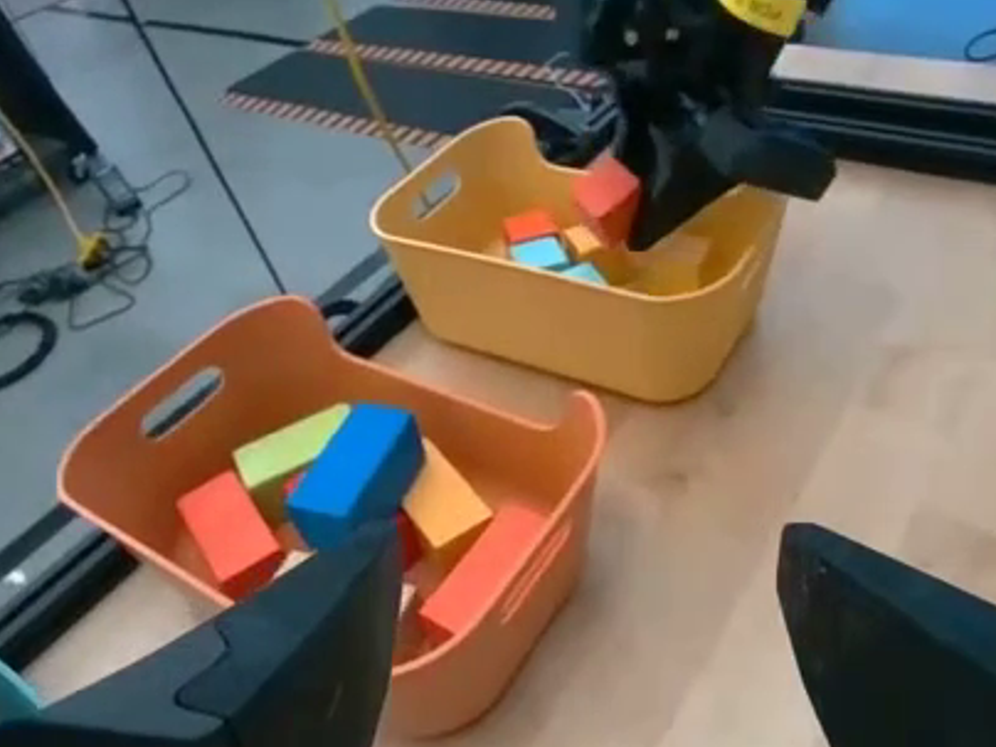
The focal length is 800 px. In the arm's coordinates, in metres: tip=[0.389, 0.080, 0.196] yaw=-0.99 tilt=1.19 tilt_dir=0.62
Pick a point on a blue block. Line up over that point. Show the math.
Blue block: pixel (353, 486)
Where the gripper would land: below the image
Gap right in the image: about -0.089 m
Gap up in the image: about 0.152 m
Image right, in the arm's axes = (cos(yaw), sin(yaw)) = (cos(-0.99), sin(-0.99)) = (0.549, -0.836)
Image up, in the arm's axes = (-sin(yaw), cos(yaw)) = (0.836, 0.549)
Move = gap right * image right + gap up * image up = -0.089 * (0.549, -0.836) + 0.152 * (0.836, 0.549) = (0.078, 0.158) m
Target = tip + move = (0.389, 0.080) + (0.078, 0.158) = (0.467, 0.238) m
Length of the move = sqrt(0.078^2 + 0.158^2) = 0.176 m
Lined up already (within 0.02 m)? 0.176 >= 0.02, so no
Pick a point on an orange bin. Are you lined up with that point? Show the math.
Orange bin: pixel (272, 361)
Where the gripper would land: below the image
Gap right in the image: about -0.149 m
Gap up in the image: about 0.253 m
Image right, in the arm's axes = (cos(yaw), sin(yaw)) = (cos(-0.99), sin(-0.99)) = (0.549, -0.836)
Image up, in the arm's axes = (-sin(yaw), cos(yaw)) = (0.836, 0.549)
Move = gap right * image right + gap up * image up = -0.149 * (0.549, -0.836) + 0.253 * (0.836, 0.549) = (0.130, 0.263) m
Target = tip + move = (0.389, 0.080) + (0.130, 0.263) = (0.519, 0.343) m
Length of the move = sqrt(0.130^2 + 0.263^2) = 0.293 m
Lined up (within 0.02 m)? 0.293 >= 0.02, so no
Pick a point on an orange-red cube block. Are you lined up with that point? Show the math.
Orange-red cube block: pixel (240, 546)
Where the gripper would land: below the image
Gap right in the image: about -0.148 m
Gap up in the image: about 0.153 m
Image right, in the arm's axes = (cos(yaw), sin(yaw)) = (cos(-0.99), sin(-0.99)) = (0.549, -0.836)
Image up, in the arm's axes = (-sin(yaw), cos(yaw)) = (0.836, 0.549)
Move = gap right * image right + gap up * image up = -0.148 * (0.549, -0.836) + 0.153 * (0.836, 0.549) = (0.047, 0.208) m
Target = tip + move = (0.389, 0.080) + (0.047, 0.208) = (0.436, 0.288) m
Length of the move = sqrt(0.047^2 + 0.208^2) = 0.213 m
Lined up (within 0.02 m)? 0.213 >= 0.02, so no
